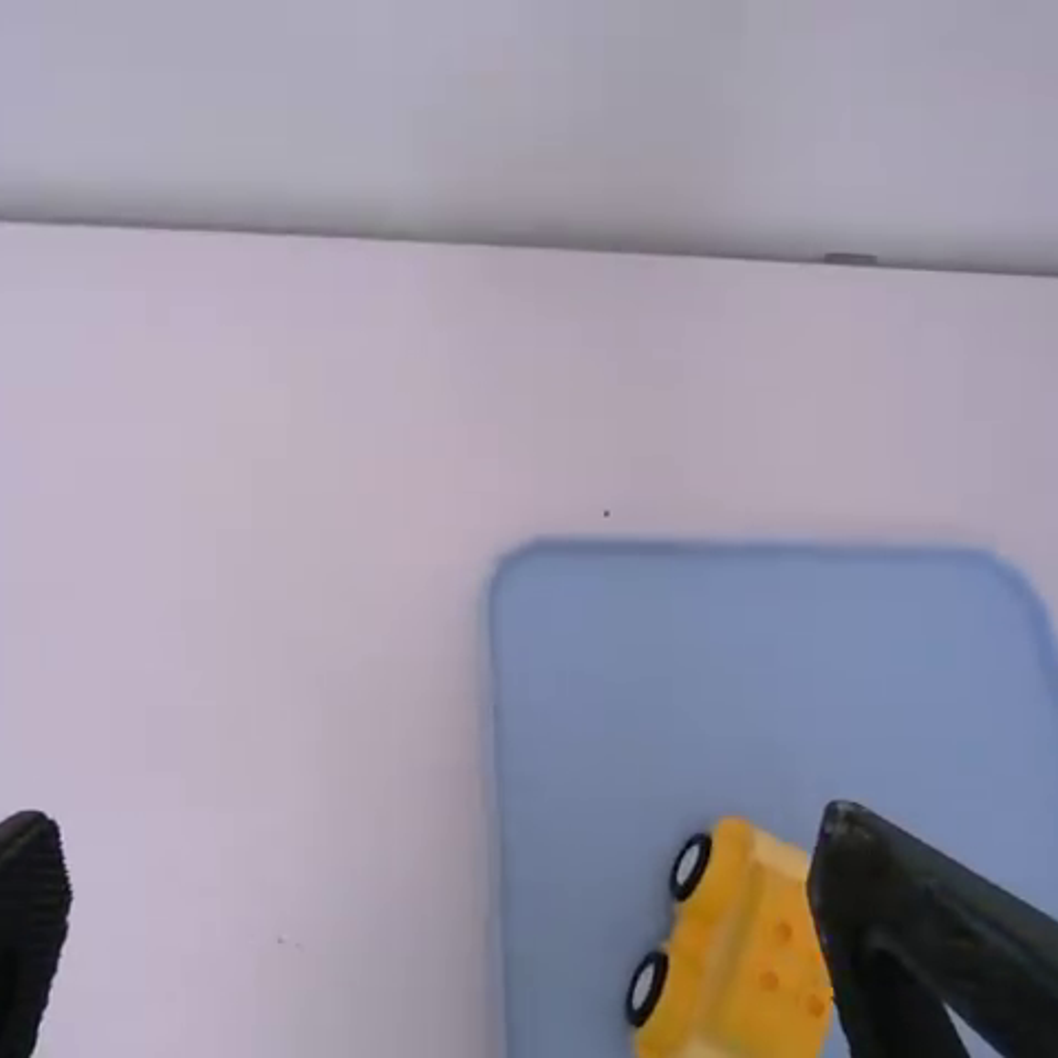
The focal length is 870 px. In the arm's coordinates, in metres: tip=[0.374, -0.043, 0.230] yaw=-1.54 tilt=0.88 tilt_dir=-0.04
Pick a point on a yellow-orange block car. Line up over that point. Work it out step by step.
Yellow-orange block car: at (741, 948)
Spot straight below the gripper: (380, 910)
Error right in the image ≈ 0.124 m
Error up in the image ≈ -0.014 m
Image right, in the arm's axes = (cos(yaw), sin(yaw)) = (cos(-1.54), sin(-1.54)) = (0.031, -1.000)
Image up, in the arm's axes = (-sin(yaw), cos(yaw)) = (1.000, 0.031)
Move = error right × image right + error up × image up = 0.124 × (0.031, -1.000) + (-0.014) × (1.000, 0.031) = (-0.010, -0.124) m
Goal = tip + move = (0.374, -0.043) + (-0.010, -0.124) = (0.364, -0.167) m
Length of the move = √((-0.010)² + (-0.124)²) = 0.124 m
Already lined up (within 0.02 m)? 0.124 ≥ 0.02, so no
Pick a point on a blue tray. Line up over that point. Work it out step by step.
Blue tray: at (715, 662)
Spot straight below the gripper: (380, 910)
Error right in the image ≈ 0.150 m
Error up in the image ≈ 0.104 m
Image right, in the arm's axes = (cos(yaw), sin(yaw)) = (cos(-1.54), sin(-1.54)) = (0.031, -1.000)
Image up, in the arm's axes = (-sin(yaw), cos(yaw)) = (1.000, 0.031)
Move = error right × image right + error up × image up = 0.150 × (0.031, -1.000) + 0.104 × (1.000, 0.031) = (0.109, -0.147) m
Goal = tip + move = (0.374, -0.043) + (0.109, -0.147) = (0.483, -0.190) m
Length of the move = √(0.109² + (-0.147)²) = 0.183 m
Already lined up (within 0.02 m)? 0.183 ≥ 0.02, so no
